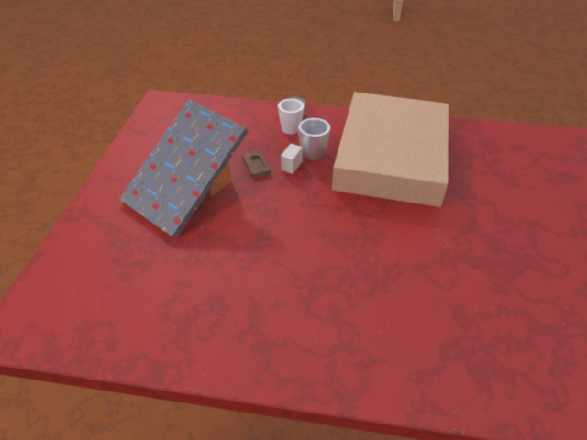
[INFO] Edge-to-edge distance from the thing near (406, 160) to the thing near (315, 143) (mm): 23 mm
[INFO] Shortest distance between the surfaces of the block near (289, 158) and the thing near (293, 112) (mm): 71 mm
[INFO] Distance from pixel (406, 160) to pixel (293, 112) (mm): 235 mm
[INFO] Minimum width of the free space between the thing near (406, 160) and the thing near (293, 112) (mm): 84 mm
